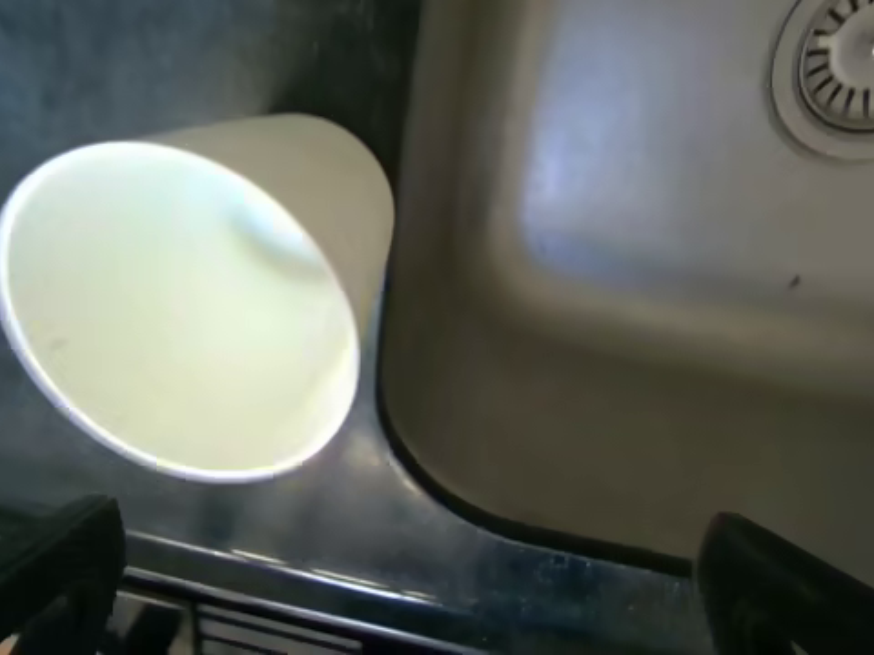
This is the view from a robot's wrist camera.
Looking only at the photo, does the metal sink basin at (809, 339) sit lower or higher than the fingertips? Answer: higher
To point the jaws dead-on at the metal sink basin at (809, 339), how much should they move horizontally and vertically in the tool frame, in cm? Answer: 16.6 cm right / 4.9 cm down
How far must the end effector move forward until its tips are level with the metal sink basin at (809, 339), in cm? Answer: 15.3 cm
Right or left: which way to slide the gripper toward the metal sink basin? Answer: right
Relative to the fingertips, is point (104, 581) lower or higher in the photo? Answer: lower
